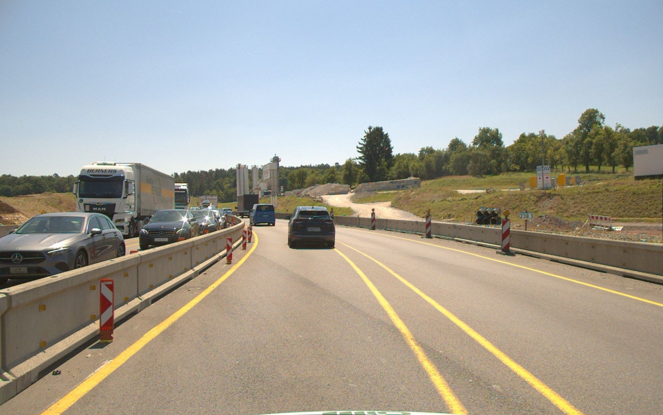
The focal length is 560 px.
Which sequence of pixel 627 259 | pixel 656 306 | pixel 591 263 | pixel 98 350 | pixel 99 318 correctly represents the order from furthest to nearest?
pixel 591 263 → pixel 627 259 → pixel 656 306 → pixel 99 318 → pixel 98 350

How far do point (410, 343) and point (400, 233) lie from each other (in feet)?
88.8

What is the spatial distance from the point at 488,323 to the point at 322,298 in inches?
122

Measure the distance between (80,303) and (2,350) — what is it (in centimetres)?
166

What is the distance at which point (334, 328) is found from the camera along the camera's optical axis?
23.7 feet

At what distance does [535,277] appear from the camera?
12691mm

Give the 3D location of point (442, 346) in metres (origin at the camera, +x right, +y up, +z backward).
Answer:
(1.19, -1.54, -6.31)

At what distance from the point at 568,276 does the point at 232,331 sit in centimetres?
885

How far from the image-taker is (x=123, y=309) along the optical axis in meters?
7.40

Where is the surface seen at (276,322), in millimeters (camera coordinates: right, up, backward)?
(-816, -1518, -7501)

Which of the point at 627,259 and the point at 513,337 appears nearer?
the point at 513,337

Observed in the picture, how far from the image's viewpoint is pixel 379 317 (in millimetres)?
8014

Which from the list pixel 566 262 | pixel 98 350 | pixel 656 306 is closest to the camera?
pixel 98 350

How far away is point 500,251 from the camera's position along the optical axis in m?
19.8

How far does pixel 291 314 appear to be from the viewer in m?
8.09

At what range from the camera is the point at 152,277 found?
9229mm

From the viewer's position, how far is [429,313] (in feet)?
27.1

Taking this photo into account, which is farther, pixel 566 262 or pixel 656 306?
pixel 566 262

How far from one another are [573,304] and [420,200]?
233 feet

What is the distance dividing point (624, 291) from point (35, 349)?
984 cm

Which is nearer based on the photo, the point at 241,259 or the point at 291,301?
the point at 291,301

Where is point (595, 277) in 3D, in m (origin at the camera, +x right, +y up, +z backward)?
(5.87, -1.59, -12.67)

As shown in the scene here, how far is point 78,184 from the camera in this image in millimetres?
29491
